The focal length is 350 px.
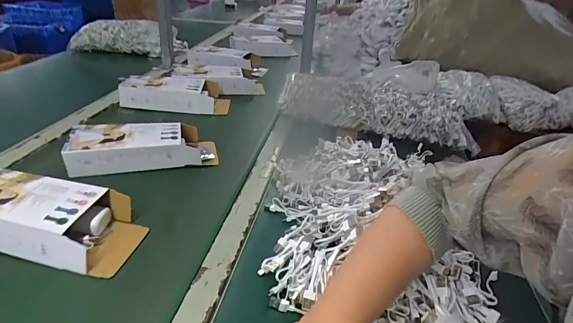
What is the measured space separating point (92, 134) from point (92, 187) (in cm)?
16.1

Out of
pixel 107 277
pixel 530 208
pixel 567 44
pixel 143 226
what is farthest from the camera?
pixel 567 44

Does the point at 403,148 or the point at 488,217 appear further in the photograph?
the point at 403,148

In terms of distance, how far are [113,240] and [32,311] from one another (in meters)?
0.12

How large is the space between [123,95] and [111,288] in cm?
52.3

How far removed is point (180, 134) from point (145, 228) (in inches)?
8.10

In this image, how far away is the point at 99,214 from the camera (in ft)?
1.64

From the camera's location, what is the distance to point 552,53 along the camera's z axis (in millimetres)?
1086

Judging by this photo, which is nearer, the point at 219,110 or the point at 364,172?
the point at 364,172

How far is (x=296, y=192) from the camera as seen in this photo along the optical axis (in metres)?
0.57

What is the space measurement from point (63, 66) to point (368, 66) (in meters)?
1.03

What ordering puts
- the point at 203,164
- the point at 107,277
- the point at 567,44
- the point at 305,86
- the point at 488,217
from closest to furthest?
the point at 488,217, the point at 107,277, the point at 203,164, the point at 305,86, the point at 567,44

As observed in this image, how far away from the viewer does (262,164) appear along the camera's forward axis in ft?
2.25

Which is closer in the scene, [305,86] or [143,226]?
[143,226]

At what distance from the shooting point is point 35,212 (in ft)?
1.50

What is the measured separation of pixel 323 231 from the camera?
0.49 meters

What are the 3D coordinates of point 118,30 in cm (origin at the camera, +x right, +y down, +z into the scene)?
(-56.8, -44.4, 120.0)

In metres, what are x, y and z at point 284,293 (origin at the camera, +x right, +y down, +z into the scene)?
(-0.003, 0.160, 0.431)

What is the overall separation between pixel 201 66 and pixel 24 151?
1.626 feet

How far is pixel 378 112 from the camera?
79.1 centimetres

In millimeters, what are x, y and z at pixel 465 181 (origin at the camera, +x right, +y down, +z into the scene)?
(159, 18, 315)

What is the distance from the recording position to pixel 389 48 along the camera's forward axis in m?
1.22

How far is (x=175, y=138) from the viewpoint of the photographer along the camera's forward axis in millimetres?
642
